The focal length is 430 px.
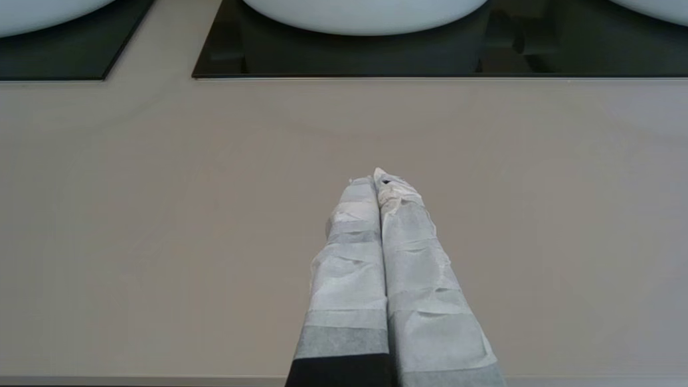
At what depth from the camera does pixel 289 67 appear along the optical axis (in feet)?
1.23

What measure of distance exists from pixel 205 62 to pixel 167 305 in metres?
0.24

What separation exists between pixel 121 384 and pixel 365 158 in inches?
7.78

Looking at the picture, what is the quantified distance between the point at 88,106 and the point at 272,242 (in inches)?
8.44

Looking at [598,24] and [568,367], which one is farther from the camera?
[598,24]

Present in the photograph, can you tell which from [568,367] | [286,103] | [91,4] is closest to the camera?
[568,367]

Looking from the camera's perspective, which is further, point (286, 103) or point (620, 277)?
point (286, 103)

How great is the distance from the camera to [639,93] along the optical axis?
0.34 metres

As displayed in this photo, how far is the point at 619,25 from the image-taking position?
40.6 centimetres

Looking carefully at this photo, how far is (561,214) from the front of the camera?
0.870 feet

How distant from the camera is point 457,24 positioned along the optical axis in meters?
0.41

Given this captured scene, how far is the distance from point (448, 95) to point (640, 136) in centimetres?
14.1

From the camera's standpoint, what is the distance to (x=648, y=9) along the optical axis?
1.334 ft

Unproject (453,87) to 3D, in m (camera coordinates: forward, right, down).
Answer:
(0.352, 0.089, -0.086)

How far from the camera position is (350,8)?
39.3cm

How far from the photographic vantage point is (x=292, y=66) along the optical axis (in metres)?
0.38

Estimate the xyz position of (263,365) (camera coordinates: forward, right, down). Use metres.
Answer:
(0.209, -0.040, 0.086)

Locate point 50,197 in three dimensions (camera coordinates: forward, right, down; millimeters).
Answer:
(286, -198, 3)

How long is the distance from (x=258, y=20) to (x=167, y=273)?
0.29m

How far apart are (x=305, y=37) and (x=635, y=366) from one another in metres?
0.36

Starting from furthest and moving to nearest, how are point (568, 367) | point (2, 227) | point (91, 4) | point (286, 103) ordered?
point (91, 4) → point (286, 103) → point (2, 227) → point (568, 367)

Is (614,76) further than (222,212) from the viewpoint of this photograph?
Yes

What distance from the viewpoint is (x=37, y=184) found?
0.962 feet
